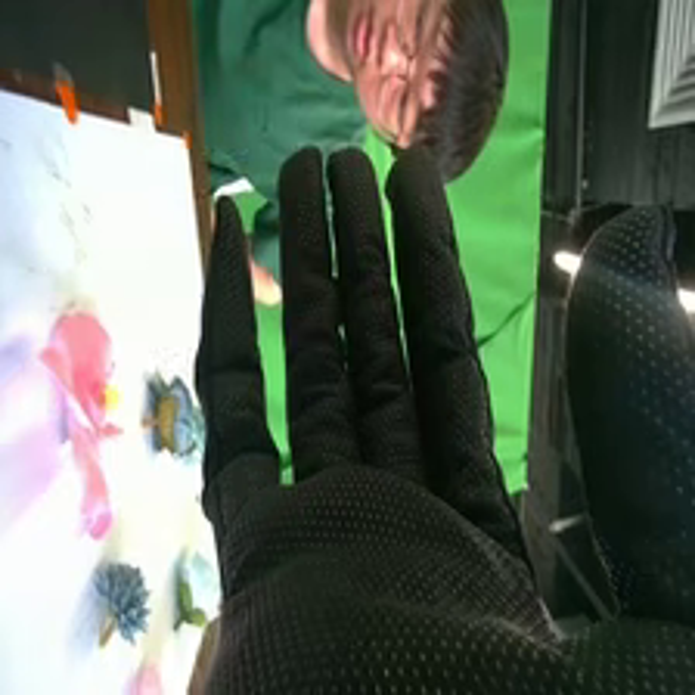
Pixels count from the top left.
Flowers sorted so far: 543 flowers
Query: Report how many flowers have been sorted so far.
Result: 543 flowers
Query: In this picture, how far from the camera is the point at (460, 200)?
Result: Roughly 64 inches.
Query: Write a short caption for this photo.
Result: Black-gloved hand beside flowers on a white surface
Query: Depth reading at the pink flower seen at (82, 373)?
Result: Roughly 8 inches.
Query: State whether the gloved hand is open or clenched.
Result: Open
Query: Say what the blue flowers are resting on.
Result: A bright white surface
